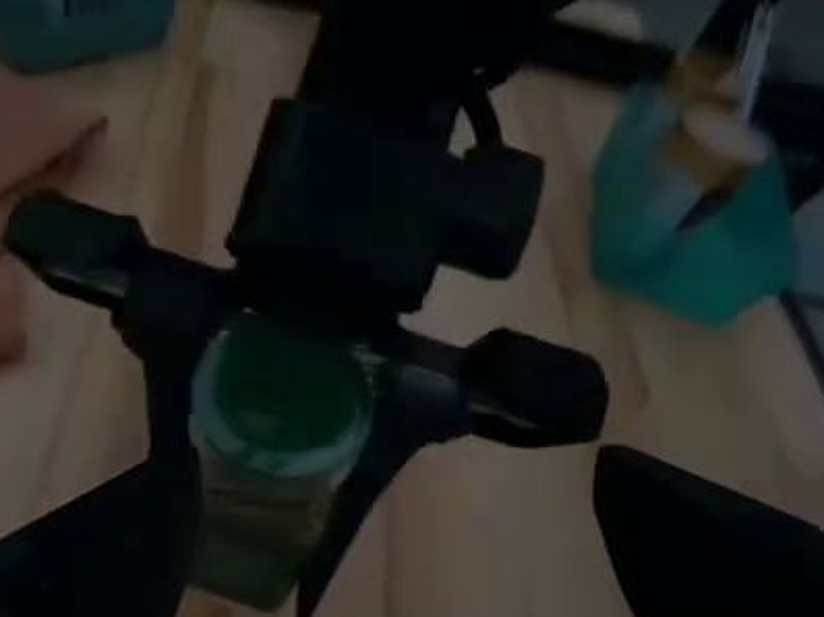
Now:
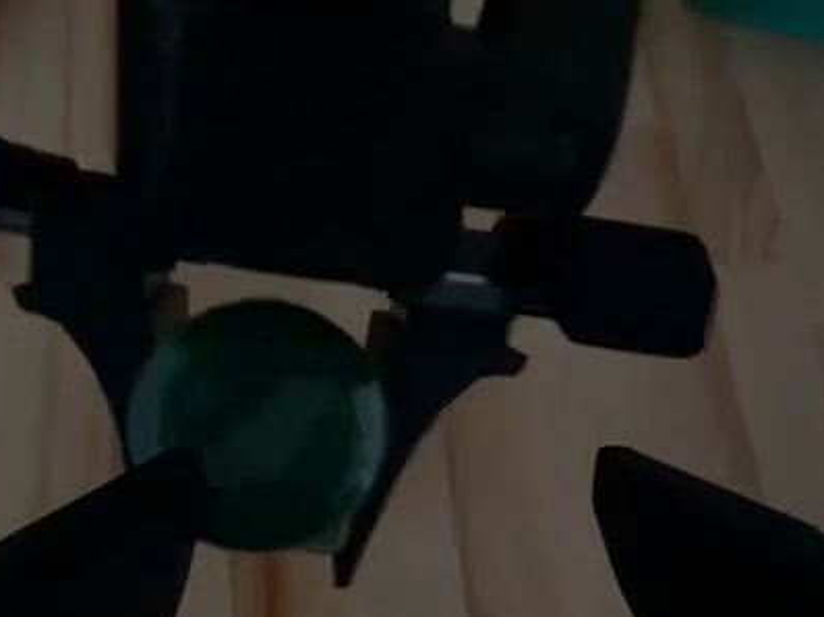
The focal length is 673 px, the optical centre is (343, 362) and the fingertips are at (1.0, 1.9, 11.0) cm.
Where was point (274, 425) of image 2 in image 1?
[292, 414]
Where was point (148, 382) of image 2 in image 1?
[203, 372]
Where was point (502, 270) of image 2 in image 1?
[462, 377]
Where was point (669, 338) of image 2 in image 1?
[574, 420]
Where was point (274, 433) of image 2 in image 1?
[292, 420]
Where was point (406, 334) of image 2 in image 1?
[381, 400]
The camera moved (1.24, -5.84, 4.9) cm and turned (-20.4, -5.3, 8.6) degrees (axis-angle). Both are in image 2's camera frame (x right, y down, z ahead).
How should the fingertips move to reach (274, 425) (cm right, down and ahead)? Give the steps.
Match in image 1: (292, 414)
Lens distortion: small
With the camera's turn undone = (292, 414) rotated by (20.4, 5.3, -8.6) degrees = (344, 173)
Disparity in y = 173 - 425 = -252 px
Pixels from centre = 173 - 362 = -189 px
Depth = (focal length * move down - pixels from centre * move ahead) / disparity = (673 * (-5.84) - (-189) * 4.9) / (-252) = (-3930.32 - (-926.1)) / (-252) = -3004.22 / (-252) = 11.9 cm
Right of the camera = (x - centre x) * depth / focal length = (274 - 343) * 11.9 / 673 = -1.2 cm
Down from the camera = (y - centre y) * depth / focal length = (425 - 362) * 11.9 / 673 = 1.1 cm
From the fingertips = (right, down, depth) - fingertips = (-1.2, 1.1, 11.9) - (1.0, 1.9, 11.0) = (-2.2, -0.8, 0.9) cm
Would closing now pinch that exact spot? maybe
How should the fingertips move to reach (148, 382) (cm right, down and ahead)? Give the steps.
Match in image 1: (203, 372)
Lens distortion: small
With the camera's turn undone = (203, 372) rotated by (20.4, 5.3, -8.6) degrees = (246, 143)
Disparity in y = 143 - 382 = -239 px
Pixels from centre = 143 - 362 = -219 px
Depth = (focal length * move down - pixels from centre * move ahead) / disparity = (673 * (-5.84) - (-219) * 4.9) / (-239) = (-3930.32 - (-1073.1)) / (-239) = -2857.22 / (-239) = 12.0 cm
Right of the camera = (x - centre x) * depth / focal length = (148 - 343) * 12.0 / 673 = -3.5 cm
Down from the camera = (y - centre y) * depth / focal length = (382 - 362) * 12.0 / 673 = 0.4 cm
From the fingertips = (right, down, depth) - fingertips = (-3.5, 0.4, 12.0) - (1.0, 1.9, 11.0) = (-4.5, -1.5, 1.0) cm
Would closing now pinch that exact spot? maybe
